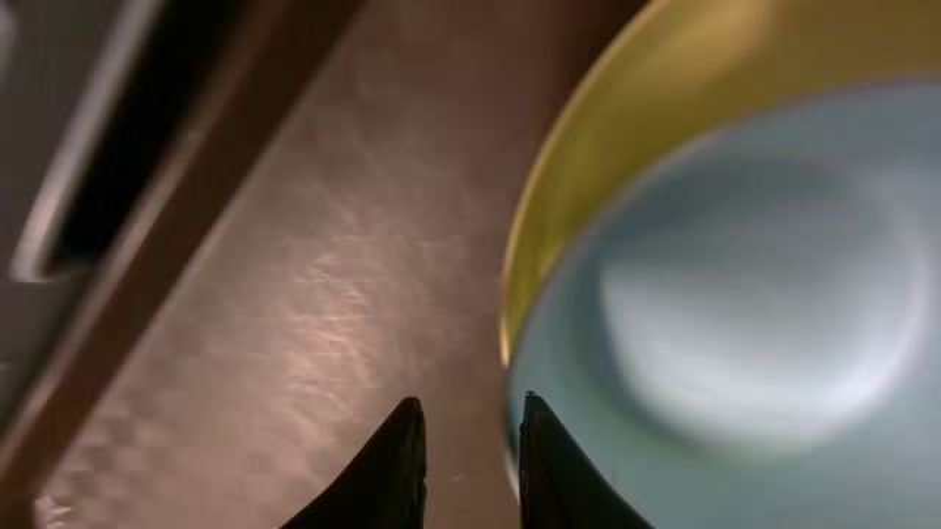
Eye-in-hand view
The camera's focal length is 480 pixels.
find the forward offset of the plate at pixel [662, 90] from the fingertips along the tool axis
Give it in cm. 5 centimetres
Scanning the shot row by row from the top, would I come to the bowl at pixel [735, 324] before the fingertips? Yes
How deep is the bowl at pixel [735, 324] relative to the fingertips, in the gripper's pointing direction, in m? 0.04 metres
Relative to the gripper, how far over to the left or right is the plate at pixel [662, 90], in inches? 2 inches right
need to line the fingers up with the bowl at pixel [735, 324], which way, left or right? Right
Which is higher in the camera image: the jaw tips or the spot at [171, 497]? The jaw tips
